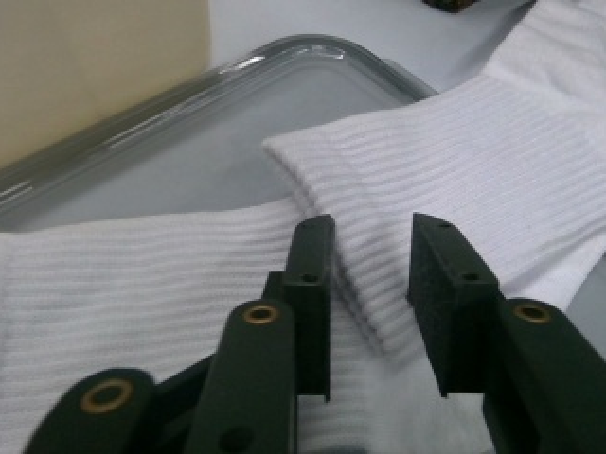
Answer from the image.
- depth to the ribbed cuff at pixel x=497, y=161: 0.125 meters
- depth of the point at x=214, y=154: 0.149 meters
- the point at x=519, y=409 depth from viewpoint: 0.059 meters
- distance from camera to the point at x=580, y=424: 0.044 meters
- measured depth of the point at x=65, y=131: 0.142 meters
